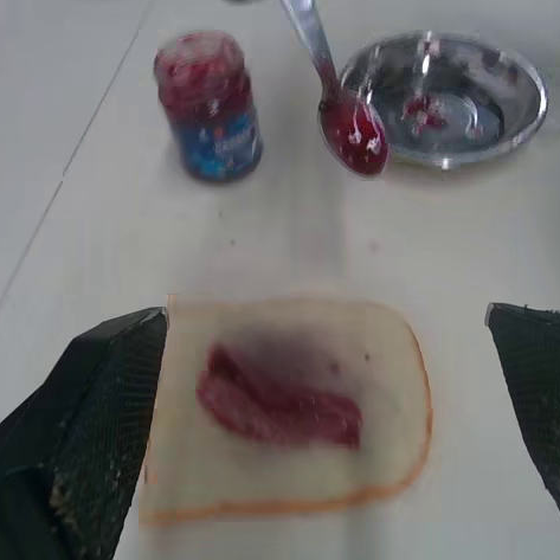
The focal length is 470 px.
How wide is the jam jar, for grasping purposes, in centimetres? About 5.1 centimetres
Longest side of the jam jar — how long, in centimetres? About 9.1 centimetres
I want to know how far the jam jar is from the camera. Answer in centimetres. About 27.1 centimetres
